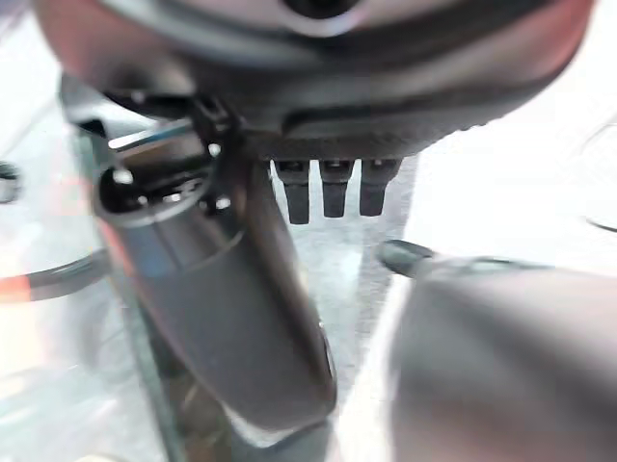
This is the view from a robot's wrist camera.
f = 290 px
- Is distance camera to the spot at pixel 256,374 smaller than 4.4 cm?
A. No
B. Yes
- A. No
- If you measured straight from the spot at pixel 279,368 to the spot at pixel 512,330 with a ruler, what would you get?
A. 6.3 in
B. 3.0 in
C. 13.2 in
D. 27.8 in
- A. 6.3 in
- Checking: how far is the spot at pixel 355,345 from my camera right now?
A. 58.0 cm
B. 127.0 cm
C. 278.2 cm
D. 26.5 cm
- A. 58.0 cm
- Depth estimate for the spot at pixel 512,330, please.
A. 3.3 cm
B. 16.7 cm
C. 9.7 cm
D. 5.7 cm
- B. 16.7 cm
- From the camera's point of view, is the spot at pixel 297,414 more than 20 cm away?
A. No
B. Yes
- A. No
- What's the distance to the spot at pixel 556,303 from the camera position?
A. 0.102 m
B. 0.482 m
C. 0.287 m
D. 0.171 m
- D. 0.171 m
